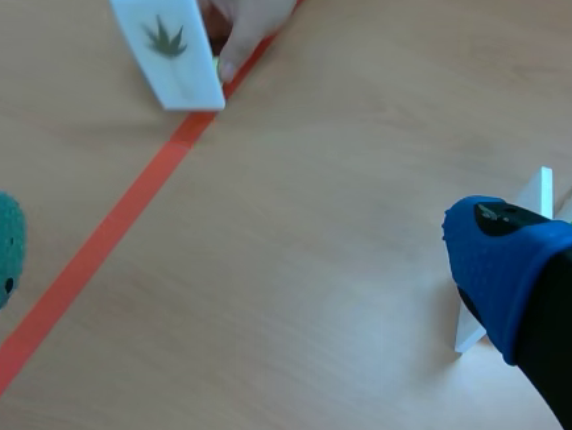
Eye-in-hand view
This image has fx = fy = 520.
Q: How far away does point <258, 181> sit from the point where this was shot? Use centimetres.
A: 39.1
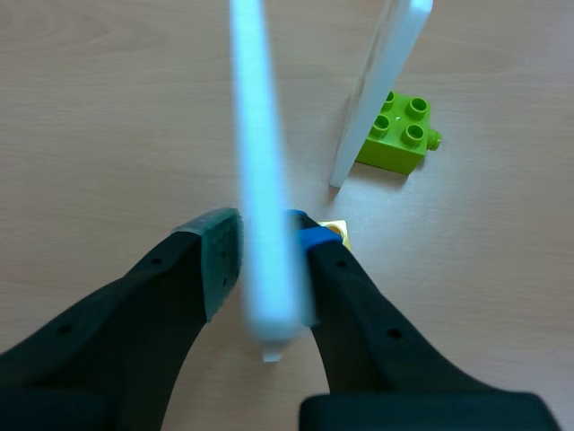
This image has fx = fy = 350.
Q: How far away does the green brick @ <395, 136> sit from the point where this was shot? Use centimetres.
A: 16.6
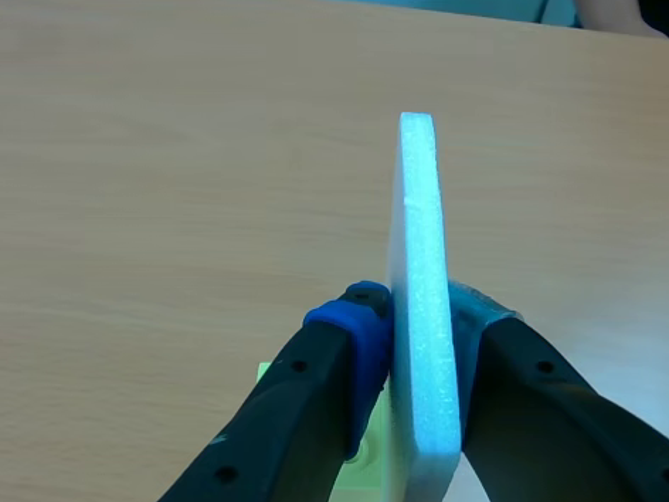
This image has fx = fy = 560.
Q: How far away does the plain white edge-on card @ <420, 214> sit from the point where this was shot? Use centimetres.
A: 9.7
